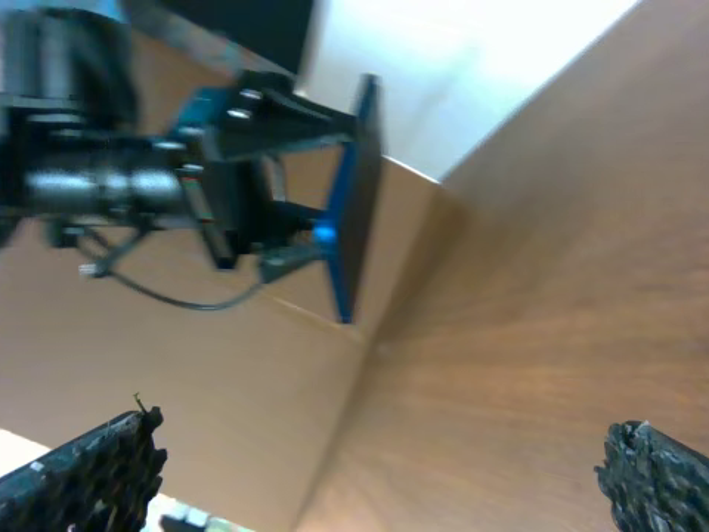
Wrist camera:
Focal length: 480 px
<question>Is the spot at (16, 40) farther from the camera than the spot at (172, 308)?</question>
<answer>no</answer>
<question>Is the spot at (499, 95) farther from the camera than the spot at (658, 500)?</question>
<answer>yes</answer>
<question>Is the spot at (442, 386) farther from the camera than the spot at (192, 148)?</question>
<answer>yes</answer>
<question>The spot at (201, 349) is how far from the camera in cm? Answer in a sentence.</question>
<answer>I'd say 93.5 cm.</answer>
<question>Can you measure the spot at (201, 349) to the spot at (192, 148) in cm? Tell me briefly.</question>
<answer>~74.9 cm</answer>
